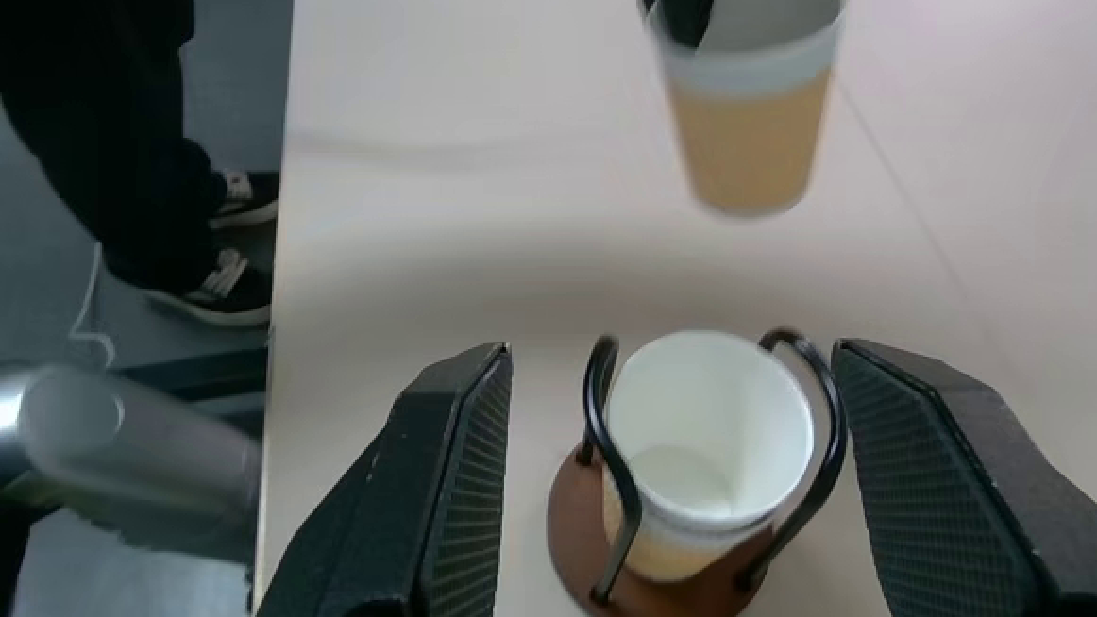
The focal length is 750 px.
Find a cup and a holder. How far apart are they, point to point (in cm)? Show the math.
Cup: pixel (744, 91), depth ≈ 25.2 cm
Holder: pixel (648, 610), depth ≈ 31.0 cm
Difference across the image ≈ 20.4 cm
Depth difference = 31.0 - 25.2 = 5.8 cm
Total distance = sqrt(difference across the image^2 + depth difference^2) = sqrt(20.4^2 + 5.8^2) = 21.2 cm
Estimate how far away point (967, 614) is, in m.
0.07
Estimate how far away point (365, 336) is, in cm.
38.7
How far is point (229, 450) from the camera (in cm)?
50.3
